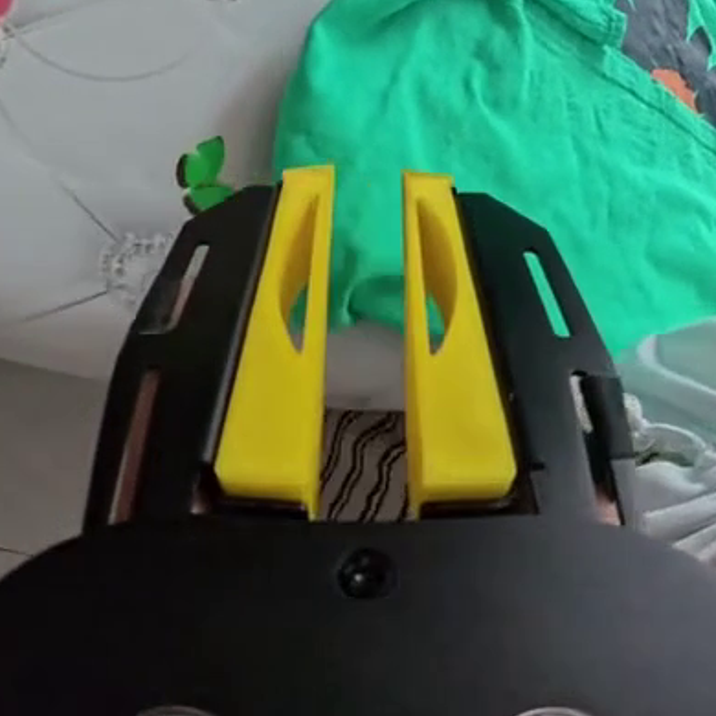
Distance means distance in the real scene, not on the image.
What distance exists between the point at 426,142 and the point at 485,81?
0.193ft

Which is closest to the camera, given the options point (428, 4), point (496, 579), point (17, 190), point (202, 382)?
point (496, 579)

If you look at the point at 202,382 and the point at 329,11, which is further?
the point at 329,11

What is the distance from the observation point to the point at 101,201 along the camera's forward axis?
170mm

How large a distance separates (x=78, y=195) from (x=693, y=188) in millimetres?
400

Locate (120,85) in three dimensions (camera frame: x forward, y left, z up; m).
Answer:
(0.164, 0.093, 0.097)

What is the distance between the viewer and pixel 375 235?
0.177 meters

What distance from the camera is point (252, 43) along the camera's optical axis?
18.4cm

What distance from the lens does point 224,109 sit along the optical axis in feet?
0.603

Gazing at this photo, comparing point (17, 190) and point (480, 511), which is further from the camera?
point (17, 190)

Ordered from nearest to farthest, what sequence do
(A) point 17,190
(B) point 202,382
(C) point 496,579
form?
1. (C) point 496,579
2. (B) point 202,382
3. (A) point 17,190

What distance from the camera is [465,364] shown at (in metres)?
0.081

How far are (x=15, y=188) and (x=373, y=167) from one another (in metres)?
0.134

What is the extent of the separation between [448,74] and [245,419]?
20.7 cm

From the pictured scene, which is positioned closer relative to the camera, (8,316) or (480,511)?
(480,511)

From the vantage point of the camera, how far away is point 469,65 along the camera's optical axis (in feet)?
0.723

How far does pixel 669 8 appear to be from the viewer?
309mm

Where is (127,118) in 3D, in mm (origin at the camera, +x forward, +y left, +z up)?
(168, 89, 84)

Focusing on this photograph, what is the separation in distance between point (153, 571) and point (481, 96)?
239 millimetres

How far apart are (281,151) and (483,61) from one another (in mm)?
130

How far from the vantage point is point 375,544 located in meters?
0.060

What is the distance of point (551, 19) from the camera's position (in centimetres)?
24.2

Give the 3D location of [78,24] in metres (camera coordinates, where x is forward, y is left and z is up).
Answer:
(0.152, 0.112, 0.118)
